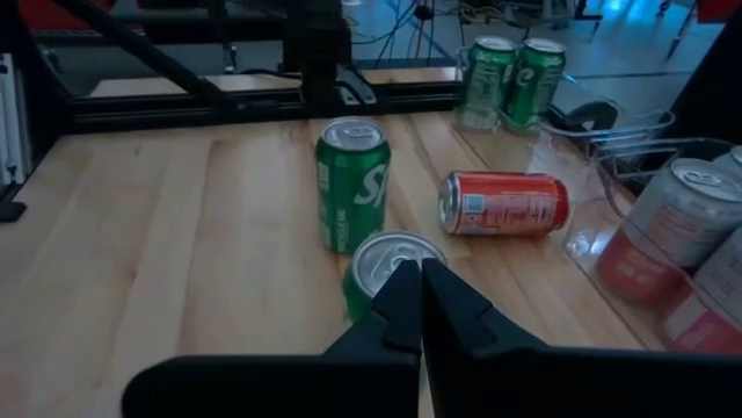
Query: With x growing to the right, is centre_x minus the green can at pixel 542,58's x greater than zero? Answer in JSON.
Result: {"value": "no"}
Query: If a horizontal line sweeps down the photo from its top edge, which would it touch first, the green can at pixel 542,58 or the red can at pixel 684,216? Answer in JSON.
Result: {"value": "the green can"}
Query: Were the wrist camera rolled upside down about its lens axis, would the green can at pixel 542,58 show up to the left or right of the red can at pixel 684,216? Answer in JSON.
Result: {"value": "right"}
